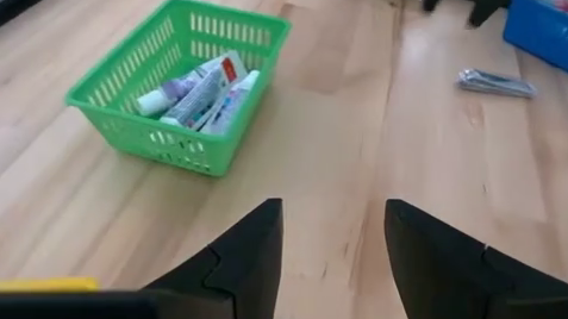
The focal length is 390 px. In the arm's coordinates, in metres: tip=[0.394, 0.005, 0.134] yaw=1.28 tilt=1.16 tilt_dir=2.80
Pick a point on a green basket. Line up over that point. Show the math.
Green basket: pixel (193, 30)
Spot straight below the gripper: below the image
Offset right in the image ≈ -0.101 m
Offset up in the image ≈ 0.266 m
Image right, in the arm's axes = (cos(yaw), sin(yaw)) = (cos(1.28), sin(1.28)) = (0.287, 0.958)
Image up, in the arm's axes = (-sin(yaw), cos(yaw)) = (-0.958, 0.287)
Move = offset right · image right + offset up · image up = -0.101 · (0.287, 0.958) + 0.266 · (-0.958, 0.287) = (-0.284, -0.020) m
Goal = tip + move = (0.394, 0.005) + (-0.284, -0.020) = (0.110, -0.015) m
Distance to move = √((-0.284)² + (-0.020)²) = 0.285 m
Lined up to begin with (within 0.02 m)? 0.285 ≥ 0.02, so no
